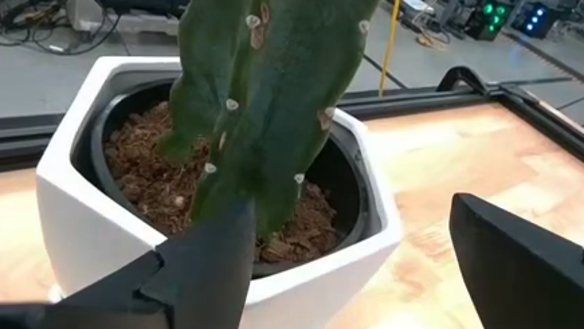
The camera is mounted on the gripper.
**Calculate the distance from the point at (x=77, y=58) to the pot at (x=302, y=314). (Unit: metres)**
approx 2.157 m

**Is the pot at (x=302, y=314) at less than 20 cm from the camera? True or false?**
True.

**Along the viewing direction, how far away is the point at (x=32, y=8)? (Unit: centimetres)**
Estimated at 213.8 cm.

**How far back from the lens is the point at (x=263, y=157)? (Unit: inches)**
The depth is 5.9 in.

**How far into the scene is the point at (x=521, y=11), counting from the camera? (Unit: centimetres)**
I'd say 474.4 cm.

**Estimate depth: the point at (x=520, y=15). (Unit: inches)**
It's 187.8 in away.

